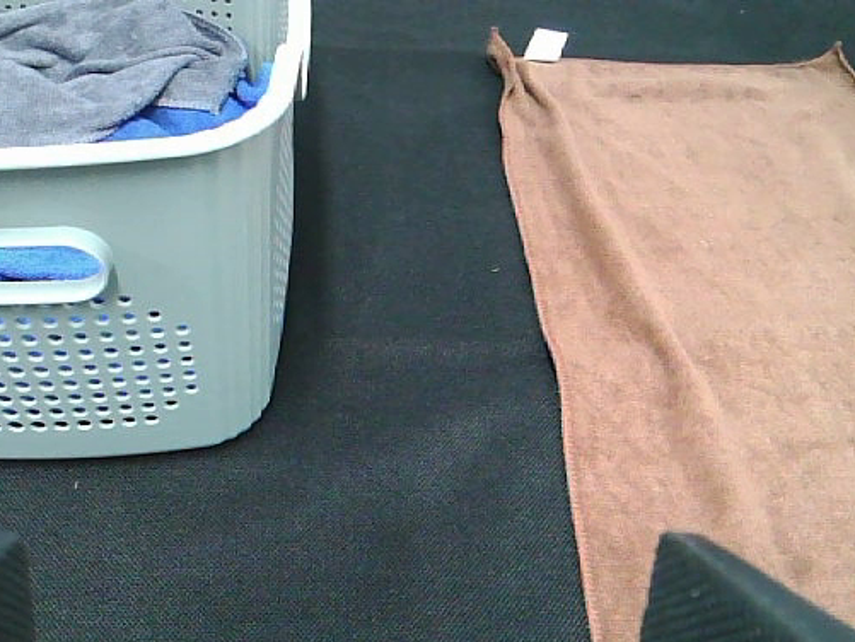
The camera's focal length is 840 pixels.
**Need to know: does aligning with the grey basket at 55,342 require a leftward move of the jaws? Answer yes or no.**
yes

**what is distance of the grey basket at 55,342 to the camera**
about 35.0 cm

